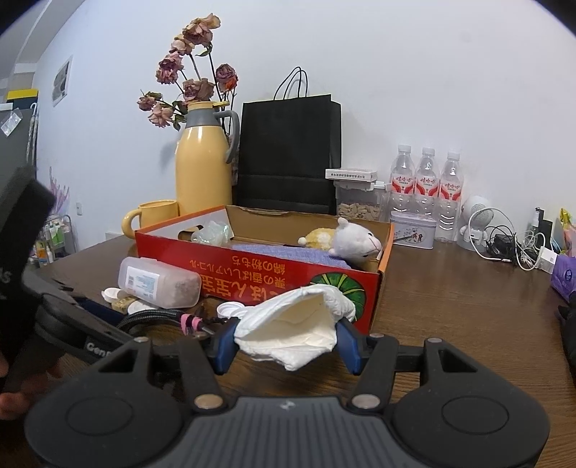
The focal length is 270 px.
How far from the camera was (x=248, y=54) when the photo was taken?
0.65 metres

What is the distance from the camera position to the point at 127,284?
260 mm

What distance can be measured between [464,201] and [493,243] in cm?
13.0

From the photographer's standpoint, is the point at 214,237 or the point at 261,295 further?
the point at 214,237

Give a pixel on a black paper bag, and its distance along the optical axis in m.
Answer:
(289,154), 0.609 m

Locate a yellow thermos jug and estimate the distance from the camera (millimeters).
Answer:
(203,162), 549 millimeters

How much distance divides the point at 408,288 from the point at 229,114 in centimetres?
51.2

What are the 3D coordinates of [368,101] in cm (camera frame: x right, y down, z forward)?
(20.8, -40.9, 58.6)

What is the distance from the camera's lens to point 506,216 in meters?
0.48

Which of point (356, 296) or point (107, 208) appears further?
point (107, 208)

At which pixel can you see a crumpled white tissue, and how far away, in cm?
[298, 325], 12.8 cm

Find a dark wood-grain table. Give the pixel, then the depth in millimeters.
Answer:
(450,306), 300 millimeters

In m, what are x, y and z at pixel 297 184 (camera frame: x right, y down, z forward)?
(0.022, -0.179, 0.620)

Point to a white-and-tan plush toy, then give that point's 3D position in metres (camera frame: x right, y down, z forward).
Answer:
(345, 239), at (0.070, -0.024, 0.323)

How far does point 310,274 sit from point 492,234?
1.876 ft

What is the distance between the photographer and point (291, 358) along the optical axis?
0.12 metres

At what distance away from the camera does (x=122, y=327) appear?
0.742 feet

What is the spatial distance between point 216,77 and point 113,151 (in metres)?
0.84

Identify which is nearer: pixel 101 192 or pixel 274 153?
pixel 274 153

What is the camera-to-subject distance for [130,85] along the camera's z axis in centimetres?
86.9

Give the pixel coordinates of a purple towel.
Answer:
(288,253)

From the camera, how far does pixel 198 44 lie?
431 millimetres

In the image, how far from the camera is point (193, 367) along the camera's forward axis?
0.07 meters
